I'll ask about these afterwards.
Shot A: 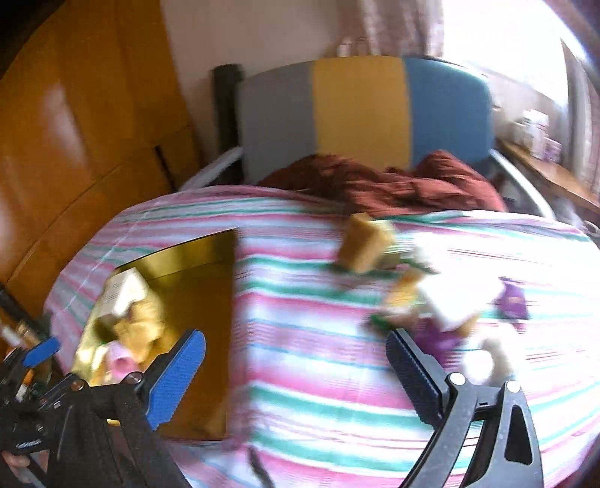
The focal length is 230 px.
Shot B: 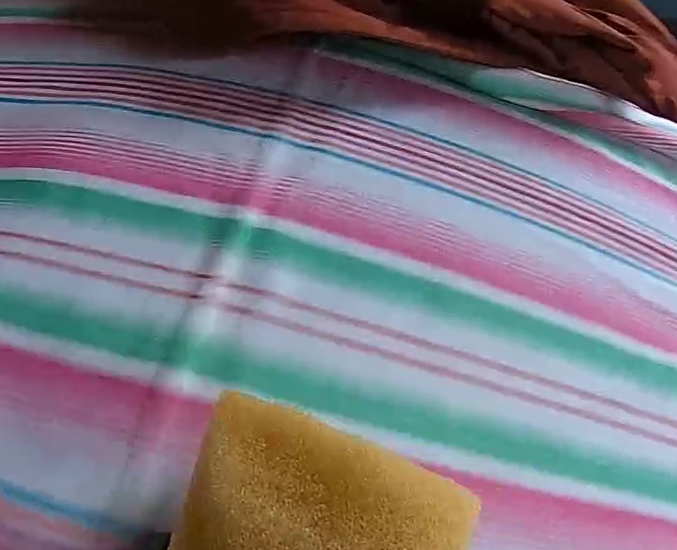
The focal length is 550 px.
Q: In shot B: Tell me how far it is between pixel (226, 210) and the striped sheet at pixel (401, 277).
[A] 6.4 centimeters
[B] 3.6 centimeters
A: [A]
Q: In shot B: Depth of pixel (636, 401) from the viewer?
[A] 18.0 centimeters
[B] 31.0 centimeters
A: [A]
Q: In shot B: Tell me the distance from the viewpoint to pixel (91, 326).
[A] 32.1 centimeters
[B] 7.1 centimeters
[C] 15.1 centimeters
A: [C]
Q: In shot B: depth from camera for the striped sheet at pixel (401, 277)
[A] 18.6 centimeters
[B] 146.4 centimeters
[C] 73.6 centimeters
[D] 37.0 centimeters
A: [A]
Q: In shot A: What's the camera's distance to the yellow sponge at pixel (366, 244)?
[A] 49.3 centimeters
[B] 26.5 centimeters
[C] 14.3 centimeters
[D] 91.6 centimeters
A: [B]
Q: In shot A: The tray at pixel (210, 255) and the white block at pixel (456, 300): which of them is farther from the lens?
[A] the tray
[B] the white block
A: [A]
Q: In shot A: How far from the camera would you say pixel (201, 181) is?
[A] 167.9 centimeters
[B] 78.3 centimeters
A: [B]
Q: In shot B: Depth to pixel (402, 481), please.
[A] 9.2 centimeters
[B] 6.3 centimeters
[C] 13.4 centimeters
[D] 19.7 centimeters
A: [A]
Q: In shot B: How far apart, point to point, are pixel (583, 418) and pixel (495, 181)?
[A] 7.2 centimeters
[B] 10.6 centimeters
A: [B]
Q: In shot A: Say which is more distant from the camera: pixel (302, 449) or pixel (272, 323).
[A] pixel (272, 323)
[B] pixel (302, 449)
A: [A]
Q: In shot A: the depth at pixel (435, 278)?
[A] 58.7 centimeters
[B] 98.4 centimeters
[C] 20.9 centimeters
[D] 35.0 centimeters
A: [C]
